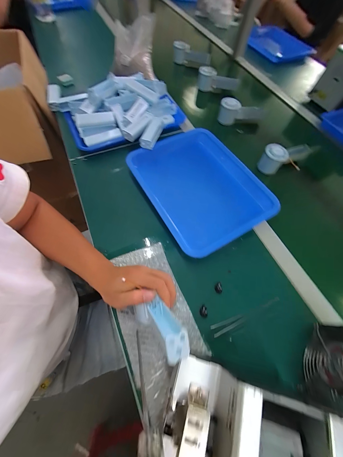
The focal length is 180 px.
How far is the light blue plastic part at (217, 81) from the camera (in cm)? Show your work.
Edge pixels: (197, 80), (239, 80)
Physical size ~ 15.8 cm
Apparent size = 239 - 197 = 42 px
Distance = focal length * physical size / apparent size = 180 * 15.8 / 42 = 67.7 cm
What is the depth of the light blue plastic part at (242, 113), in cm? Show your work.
Edge pixels: (219, 108), (262, 116)
Physical size ~ 14.4 cm
Apparent size = sqrt((262 - 219)**2 + (116 - 108)**2) = 44 px
Distance = focal length * physical size / apparent size = 180 * 14.4 / 44 = 58.9 cm
